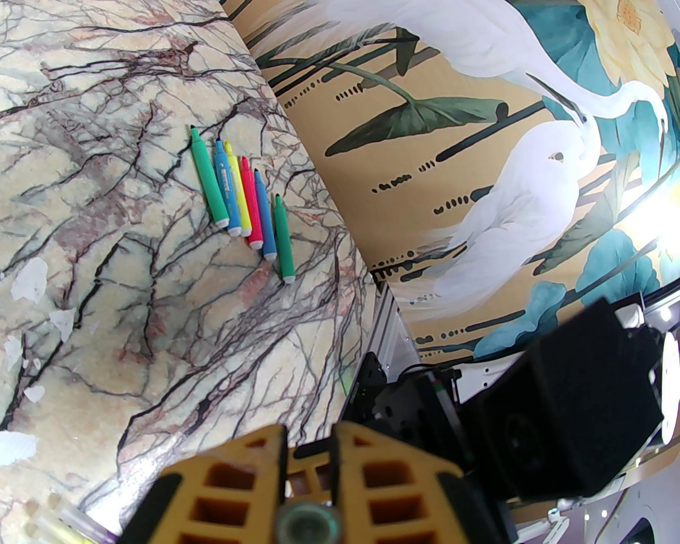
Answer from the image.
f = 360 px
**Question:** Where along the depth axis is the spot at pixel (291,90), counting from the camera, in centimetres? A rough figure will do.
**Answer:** 62 cm

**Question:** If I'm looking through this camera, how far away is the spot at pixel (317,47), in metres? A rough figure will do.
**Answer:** 0.57 m

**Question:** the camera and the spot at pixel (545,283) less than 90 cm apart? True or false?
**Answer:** True

